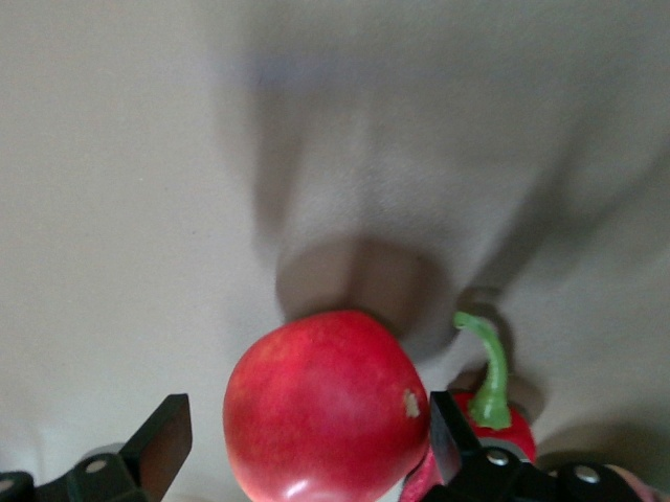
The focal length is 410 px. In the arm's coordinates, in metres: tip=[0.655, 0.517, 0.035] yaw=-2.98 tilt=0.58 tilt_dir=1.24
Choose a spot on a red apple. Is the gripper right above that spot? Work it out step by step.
Red apple: at (327, 417)
Spot straight below the gripper: (331, 347)
Gap right in the image ≈ 0.014 m
Gap up in the image ≈ 0.025 m (measured parallel to the ground, though from here the point appears below the landing spot)
Image right, in the arm's axes = (cos(yaw), sin(yaw)) = (cos(-2.98), sin(-2.98)) = (-0.987, -0.161)
Image up, in the arm's axes = (-sin(yaw), cos(yaw)) = (0.161, -0.987)
Move = gap right × image right + gap up × image up = 0.014 × (-0.987, -0.161) + 0.025 × (0.161, -0.987) = (-0.010, -0.027) m
Target = tip + move = (0.655, 0.517) + (-0.010, -0.027) = (0.645, 0.490) m
Distance to move = √((-0.010)² + (-0.027)²) = 0.029 m
Lined up (within 0.02 m)? 0.029 ≥ 0.02, so no
